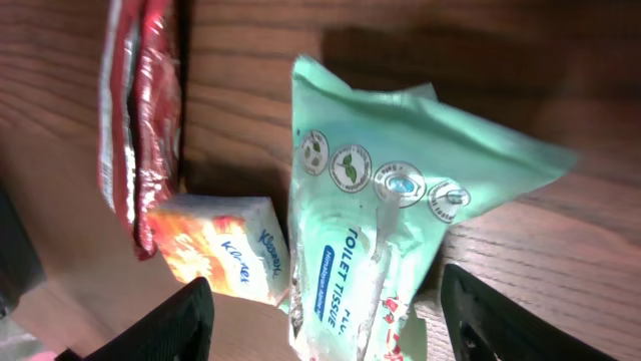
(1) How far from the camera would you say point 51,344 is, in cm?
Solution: approx. 57 cm
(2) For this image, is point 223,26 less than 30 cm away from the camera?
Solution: yes
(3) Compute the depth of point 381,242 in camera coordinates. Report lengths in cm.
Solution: approx. 10 cm
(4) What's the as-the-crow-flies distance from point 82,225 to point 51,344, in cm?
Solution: approx. 44 cm
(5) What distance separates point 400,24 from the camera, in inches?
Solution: approx. 4 in
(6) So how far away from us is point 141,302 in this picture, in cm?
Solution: approx. 30 cm
